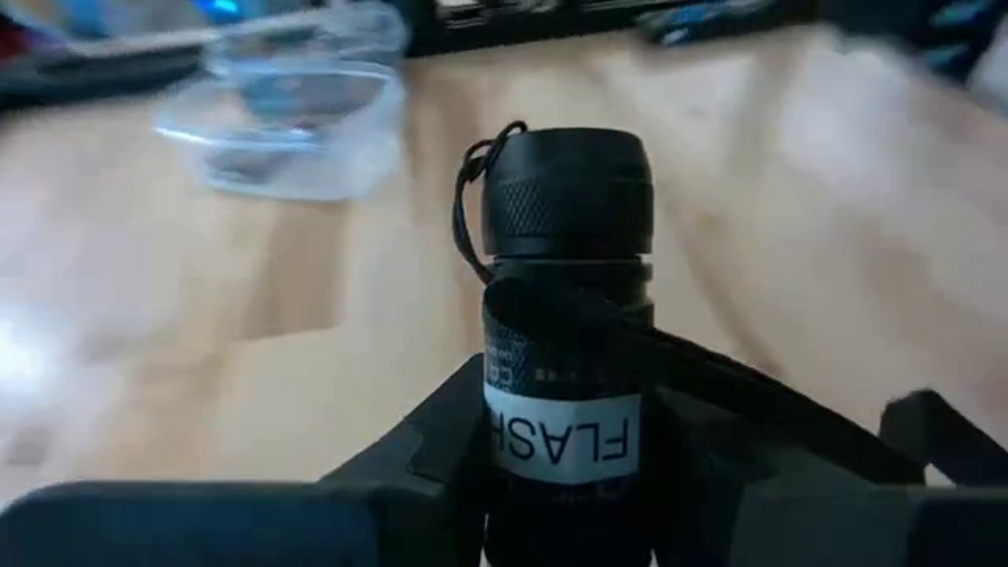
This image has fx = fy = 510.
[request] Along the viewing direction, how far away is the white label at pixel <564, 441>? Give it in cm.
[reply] About 7.4 cm.
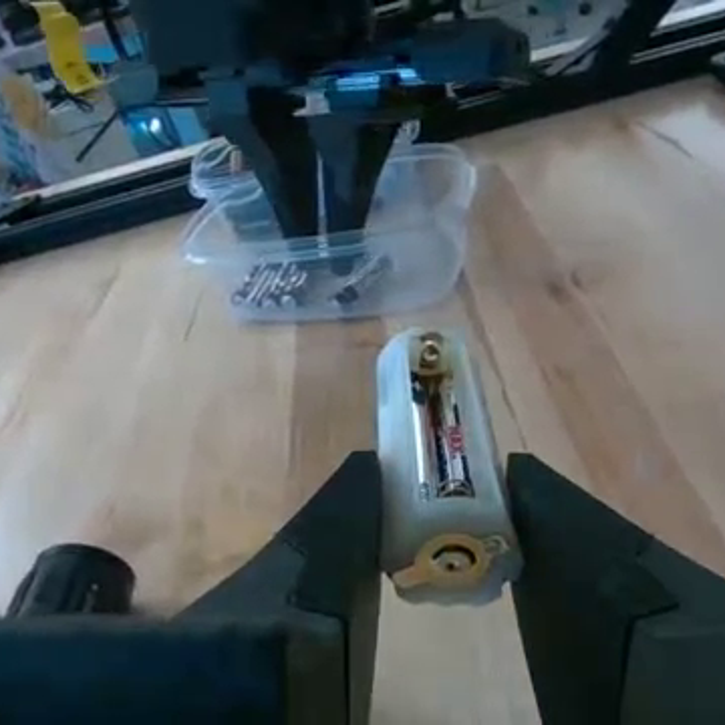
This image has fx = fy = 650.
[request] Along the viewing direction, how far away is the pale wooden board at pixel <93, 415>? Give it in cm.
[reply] About 31.3 cm.
